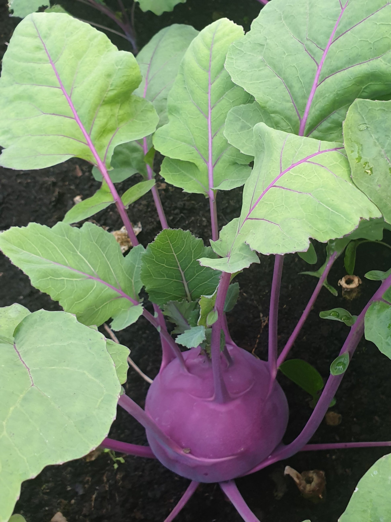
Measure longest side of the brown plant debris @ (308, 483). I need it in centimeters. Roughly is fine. That's around 3 cm.
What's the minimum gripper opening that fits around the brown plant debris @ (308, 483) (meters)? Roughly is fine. Maybe 0.02 m.
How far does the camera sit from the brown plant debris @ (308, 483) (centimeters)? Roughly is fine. Its depth is about 33 cm.
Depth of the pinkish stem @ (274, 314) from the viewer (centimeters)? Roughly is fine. I'd estimate 30 cm.
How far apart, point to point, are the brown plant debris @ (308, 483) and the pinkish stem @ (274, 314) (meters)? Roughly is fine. Approximately 0.11 m.
